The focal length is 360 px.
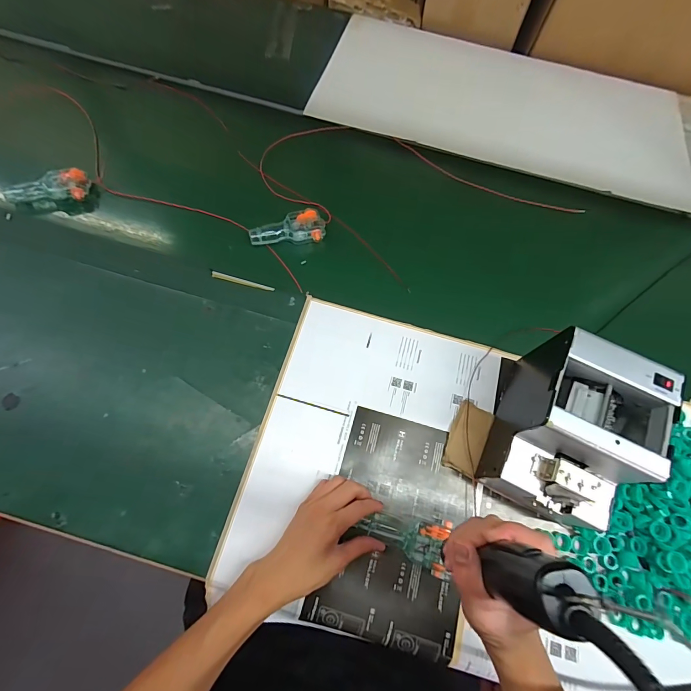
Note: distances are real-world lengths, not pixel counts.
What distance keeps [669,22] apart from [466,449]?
1.148 metres

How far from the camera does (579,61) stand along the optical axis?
0.955 m

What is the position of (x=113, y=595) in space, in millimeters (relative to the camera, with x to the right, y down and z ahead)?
(-756, 815, 1168)

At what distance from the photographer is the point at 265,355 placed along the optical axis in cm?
52.8

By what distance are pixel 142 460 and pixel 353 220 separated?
0.710 m

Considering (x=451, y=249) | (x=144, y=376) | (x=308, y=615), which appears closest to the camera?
(x=308, y=615)

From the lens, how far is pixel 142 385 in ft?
1.640

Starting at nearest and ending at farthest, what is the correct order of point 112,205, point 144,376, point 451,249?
1. point 144,376
2. point 112,205
3. point 451,249

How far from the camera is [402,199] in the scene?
0.871m

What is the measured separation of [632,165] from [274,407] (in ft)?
2.821

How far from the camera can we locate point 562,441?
41.7 cm

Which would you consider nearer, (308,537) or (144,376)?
(308,537)

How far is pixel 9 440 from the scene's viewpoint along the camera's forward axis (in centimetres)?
46.9

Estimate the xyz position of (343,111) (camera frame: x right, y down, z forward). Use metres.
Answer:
(-0.004, -0.484, 0.741)

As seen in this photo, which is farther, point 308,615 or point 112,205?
point 112,205

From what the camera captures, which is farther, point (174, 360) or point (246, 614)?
point (174, 360)

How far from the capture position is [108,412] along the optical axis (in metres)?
0.488

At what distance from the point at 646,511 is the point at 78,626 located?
4.975 feet

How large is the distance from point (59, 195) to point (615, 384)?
2.854 ft

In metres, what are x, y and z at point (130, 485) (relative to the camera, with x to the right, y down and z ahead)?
(-0.273, 0.178, 0.456)

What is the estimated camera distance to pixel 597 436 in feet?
1.185

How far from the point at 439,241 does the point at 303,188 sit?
35.5 centimetres

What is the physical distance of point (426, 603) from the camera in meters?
0.432
